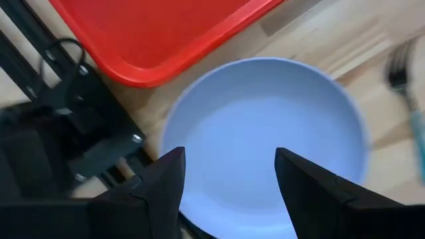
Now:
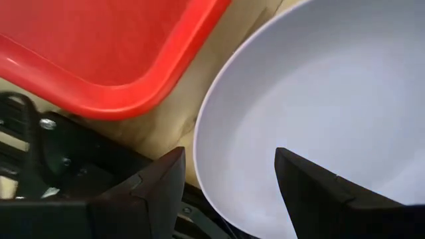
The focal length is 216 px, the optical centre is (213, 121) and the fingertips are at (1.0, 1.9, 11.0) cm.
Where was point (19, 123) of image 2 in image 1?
[68, 65]
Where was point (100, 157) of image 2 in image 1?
[103, 106]
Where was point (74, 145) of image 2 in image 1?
[91, 91]
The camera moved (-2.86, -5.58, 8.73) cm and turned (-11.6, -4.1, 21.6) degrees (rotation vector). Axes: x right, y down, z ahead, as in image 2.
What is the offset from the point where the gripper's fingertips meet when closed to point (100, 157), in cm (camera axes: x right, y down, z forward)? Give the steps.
In image 1: (103, 106)
Lens distortion: small
With the camera's turn undone = (103, 106) rotated by (11.6, 4.1, -21.6) degrees = (114, 102)
Parallax in y = 102 - 157 = -55 px
Pixels from centre = 102 - 121 = -19 px
Depth = (focal length * move down - pixels from centre * move ahead) / parallax = (216 * (-5.58) - (-19) * 8.73) / (-55) = (-1205.28 - (-165.87)) / (-55) = -1039.41 / (-55) = 18.9 cm
Right of the camera = (x - centre x) * depth / focal length = (100 - 213) * 18.9 / 216 = -9.9 cm
Down from the camera = (y - centre y) * depth / focal length = (157 - 121) * 18.9 / 216 = 3.1 cm
Offset = (right, down, depth) - fingertips = (-9.9, 3.1, 18.9) - (1.0, 1.9, 11.0) = (-10.9, 1.2, 7.9) cm
If I closed now, would that point be between the fingertips? no
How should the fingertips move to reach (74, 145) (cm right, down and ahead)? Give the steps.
In image 1: (91, 91)
Lens distortion: small
With the camera's turn undone = (91, 91) rotated by (11.6, 4.1, -21.6) degrees = (97, 93)
Parallax in y = 93 - 145 = -52 px
Pixels from centre = 93 - 121 = -28 px
Depth = (focal length * move down - pixels from centre * move ahead) / parallax = (216 * (-5.58) - (-28) * 8.73) / (-52) = (-1205.28 - (-244.44)) / (-52) = -960.84 / (-52) = 18.5 cm
Right of the camera = (x - centre x) * depth / focal length = (74 - 213) * 18.5 / 216 = -11.9 cm
Down from the camera = (y - centre y) * depth / focal length = (145 - 121) * 18.5 / 216 = 2.1 cm
Offset = (right, down, depth) - fingertips = (-11.9, 2.1, 18.5) - (1.0, 1.9, 11.0) = (-12.9, 0.2, 7.5) cm
If I closed now, would that point be between the fingertips? no
